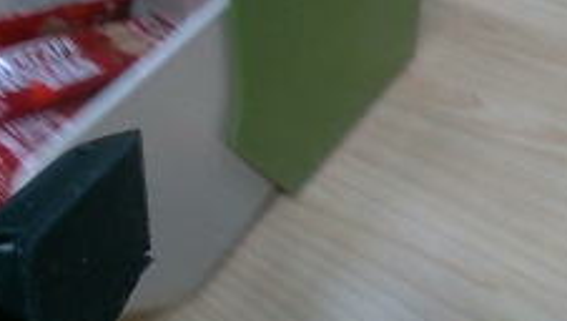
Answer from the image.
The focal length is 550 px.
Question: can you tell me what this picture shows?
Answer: a blurry close-up of a pale box with a green part and shiny red packets inside, sitting on a light wood surface with a dark gripper finger at the lower left.

Question: From the camera's point of view, is point (16, 96) or point (279, 314) farther away?
Answer: Point (279, 314).

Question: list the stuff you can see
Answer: red packets, pale and green box, dark gripper finger, wood surface

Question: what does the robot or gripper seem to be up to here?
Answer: not clear, maybe reaching near an open box

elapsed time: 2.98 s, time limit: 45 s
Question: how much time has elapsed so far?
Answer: 2.98 s

